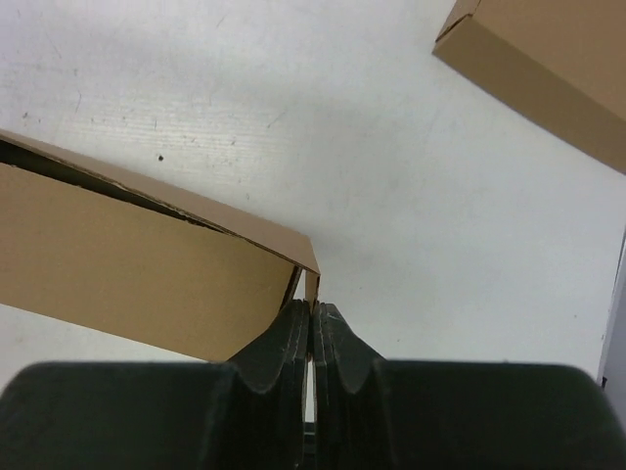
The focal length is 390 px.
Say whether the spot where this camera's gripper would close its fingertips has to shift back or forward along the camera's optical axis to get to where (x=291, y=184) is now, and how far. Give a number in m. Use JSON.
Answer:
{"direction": "forward", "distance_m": 0.217}

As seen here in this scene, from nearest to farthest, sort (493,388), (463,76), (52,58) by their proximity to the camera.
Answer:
1. (493,388)
2. (52,58)
3. (463,76)

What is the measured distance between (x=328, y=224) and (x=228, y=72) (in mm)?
167

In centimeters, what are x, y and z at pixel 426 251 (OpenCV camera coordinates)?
(11.7, 1.8, 38.9)

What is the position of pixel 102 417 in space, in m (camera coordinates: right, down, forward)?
(-0.016, 0.014, 0.029)

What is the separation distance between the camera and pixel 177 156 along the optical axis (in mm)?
351

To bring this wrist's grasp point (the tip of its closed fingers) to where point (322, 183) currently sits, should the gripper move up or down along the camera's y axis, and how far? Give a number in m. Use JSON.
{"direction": "up", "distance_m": 0.067}

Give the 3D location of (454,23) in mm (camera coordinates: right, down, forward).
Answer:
(122, -178, 325)

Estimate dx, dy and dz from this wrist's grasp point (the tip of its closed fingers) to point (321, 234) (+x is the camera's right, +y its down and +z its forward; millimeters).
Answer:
(13, -18, 226)

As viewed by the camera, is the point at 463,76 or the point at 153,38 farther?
the point at 463,76

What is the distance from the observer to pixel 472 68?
356 mm

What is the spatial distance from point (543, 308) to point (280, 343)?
1.369ft

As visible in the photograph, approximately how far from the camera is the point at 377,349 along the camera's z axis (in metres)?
0.40

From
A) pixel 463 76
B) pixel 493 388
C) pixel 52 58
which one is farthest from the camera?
pixel 463 76

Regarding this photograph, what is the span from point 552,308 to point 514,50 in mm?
269

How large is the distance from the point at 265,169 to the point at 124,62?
15.5cm

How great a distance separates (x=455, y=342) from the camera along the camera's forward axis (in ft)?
1.33

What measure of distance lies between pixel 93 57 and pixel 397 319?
37.5cm

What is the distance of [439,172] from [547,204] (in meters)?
0.12

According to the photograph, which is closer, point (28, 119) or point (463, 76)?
point (28, 119)

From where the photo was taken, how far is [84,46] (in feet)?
1.09

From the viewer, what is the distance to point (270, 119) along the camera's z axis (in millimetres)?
357

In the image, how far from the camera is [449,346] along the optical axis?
1.325ft

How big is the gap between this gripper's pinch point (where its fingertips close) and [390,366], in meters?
0.12

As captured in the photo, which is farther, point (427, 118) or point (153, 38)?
point (427, 118)

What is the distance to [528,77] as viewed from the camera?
334 millimetres

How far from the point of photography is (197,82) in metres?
0.35
